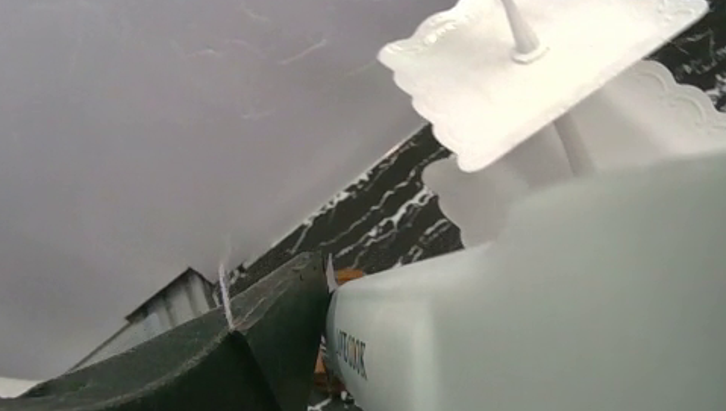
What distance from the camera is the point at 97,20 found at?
66.5 centimetres

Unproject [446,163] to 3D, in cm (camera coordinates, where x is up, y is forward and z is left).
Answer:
(3.3, 50.7, -6.6)

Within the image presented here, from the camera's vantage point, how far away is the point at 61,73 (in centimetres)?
67.7

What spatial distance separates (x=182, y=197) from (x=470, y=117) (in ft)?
1.69

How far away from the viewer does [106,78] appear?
0.69 meters

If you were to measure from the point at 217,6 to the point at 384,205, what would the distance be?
26.9 cm

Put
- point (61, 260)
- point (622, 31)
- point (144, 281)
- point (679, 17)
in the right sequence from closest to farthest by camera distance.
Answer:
point (679, 17), point (622, 31), point (61, 260), point (144, 281)

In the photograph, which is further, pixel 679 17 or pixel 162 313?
pixel 162 313

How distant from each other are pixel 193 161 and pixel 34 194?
0.15 m

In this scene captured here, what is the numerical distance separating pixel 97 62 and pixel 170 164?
0.13 metres

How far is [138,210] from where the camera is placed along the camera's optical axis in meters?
0.78

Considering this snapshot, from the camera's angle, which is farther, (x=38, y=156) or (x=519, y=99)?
(x=38, y=156)

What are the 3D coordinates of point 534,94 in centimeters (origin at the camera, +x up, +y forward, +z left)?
(5.7, 32.8, -8.8)

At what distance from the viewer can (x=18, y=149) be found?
0.70m

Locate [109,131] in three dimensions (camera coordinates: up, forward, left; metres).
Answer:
(0.077, 0.721, 0.255)

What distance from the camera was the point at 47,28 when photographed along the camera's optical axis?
2.144ft

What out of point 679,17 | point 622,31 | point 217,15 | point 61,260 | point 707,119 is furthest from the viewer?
point 61,260

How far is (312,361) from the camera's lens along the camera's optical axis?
3.46 inches

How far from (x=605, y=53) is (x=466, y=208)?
18.1cm

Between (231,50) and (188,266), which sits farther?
(188,266)

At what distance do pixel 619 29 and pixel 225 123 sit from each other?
0.52m

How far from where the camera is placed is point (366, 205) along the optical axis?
760mm

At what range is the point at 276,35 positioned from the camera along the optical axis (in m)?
0.73
